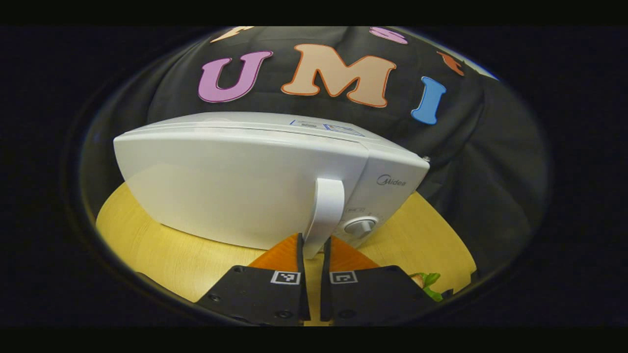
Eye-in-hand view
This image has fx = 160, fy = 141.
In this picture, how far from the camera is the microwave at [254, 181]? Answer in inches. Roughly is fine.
Roughly 5 inches from the viewpoint.
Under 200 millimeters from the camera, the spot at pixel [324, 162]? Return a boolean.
True
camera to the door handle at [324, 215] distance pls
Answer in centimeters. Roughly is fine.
Somewhere near 11 centimeters.
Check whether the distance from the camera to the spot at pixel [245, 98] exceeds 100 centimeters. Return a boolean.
False
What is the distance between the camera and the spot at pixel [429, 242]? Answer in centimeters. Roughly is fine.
That's 30 centimeters.
